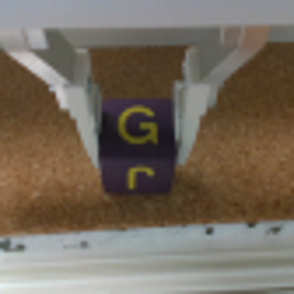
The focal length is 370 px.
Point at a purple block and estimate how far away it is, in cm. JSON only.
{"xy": [138, 152], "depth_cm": 17.4}
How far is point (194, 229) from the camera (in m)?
0.181
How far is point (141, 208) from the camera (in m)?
0.189
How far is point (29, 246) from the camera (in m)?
0.178
